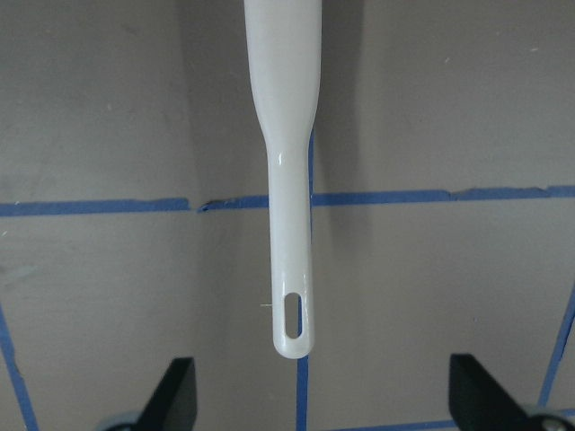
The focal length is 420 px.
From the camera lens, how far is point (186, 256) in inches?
12.22

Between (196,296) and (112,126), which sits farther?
(196,296)

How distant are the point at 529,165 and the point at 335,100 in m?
0.15

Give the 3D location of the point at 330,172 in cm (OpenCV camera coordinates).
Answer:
(2.6, -2.8, 29.5)

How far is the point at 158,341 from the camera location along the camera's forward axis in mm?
338

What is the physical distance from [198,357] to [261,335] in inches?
2.26

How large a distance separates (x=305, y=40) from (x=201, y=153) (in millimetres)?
110

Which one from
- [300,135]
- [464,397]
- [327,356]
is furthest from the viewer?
[327,356]

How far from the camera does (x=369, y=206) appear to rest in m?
0.31

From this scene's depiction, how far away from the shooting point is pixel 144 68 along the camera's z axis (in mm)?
257

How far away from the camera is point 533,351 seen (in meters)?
0.38

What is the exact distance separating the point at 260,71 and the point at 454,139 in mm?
154

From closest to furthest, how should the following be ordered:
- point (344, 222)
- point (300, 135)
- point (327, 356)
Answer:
point (300, 135) → point (344, 222) → point (327, 356)

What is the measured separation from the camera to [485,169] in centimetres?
30.4

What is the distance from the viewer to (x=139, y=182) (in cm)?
28.6

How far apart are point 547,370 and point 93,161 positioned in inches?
16.85

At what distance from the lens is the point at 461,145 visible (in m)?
0.29

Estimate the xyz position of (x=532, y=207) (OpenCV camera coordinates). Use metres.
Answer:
(0.184, -0.004, 0.319)

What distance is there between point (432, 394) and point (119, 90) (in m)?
0.37

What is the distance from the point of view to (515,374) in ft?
1.26

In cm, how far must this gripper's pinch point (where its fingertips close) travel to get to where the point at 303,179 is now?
10.6

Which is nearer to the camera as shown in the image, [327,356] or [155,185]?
[155,185]

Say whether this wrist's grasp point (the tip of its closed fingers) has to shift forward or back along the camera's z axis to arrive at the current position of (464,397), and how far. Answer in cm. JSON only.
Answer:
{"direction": "back", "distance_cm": 2.7}

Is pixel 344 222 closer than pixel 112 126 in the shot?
No

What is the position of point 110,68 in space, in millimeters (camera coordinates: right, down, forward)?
(-112, -89, 256)

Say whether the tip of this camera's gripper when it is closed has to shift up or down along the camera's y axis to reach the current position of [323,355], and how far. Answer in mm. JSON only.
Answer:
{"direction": "down", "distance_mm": 63}

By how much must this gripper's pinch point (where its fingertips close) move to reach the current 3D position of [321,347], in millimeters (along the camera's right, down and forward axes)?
(13, 55, 195)
